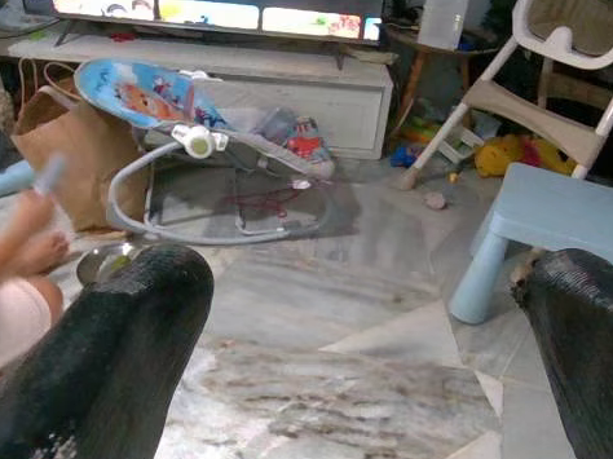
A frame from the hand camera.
In this picture, how far from the camera is the spot at column 65, row 257? No need to be exact.
127cm.
What distance separates the spot at column 335, row 332 from the camera? No need to be exact.
Approximately 113cm.
depth from camera for the spot at column 353, row 414
No need to be exact.
Somewhere near 97cm.
Tell which is farther away: the spot at column 286, row 371 or the spot at column 600, row 58.
The spot at column 600, row 58, I'd say.
In this picture, how far from the camera is the spot at column 494, row 303? No need to be exact.
Maybe 124cm.
The spot at column 494, row 303 from the spot at column 353, row 414, distance? No need to be exact.
I get 49cm.
Need depth of the spot at column 586, row 433 from the camera. No need to be exact.
Roughly 8cm.
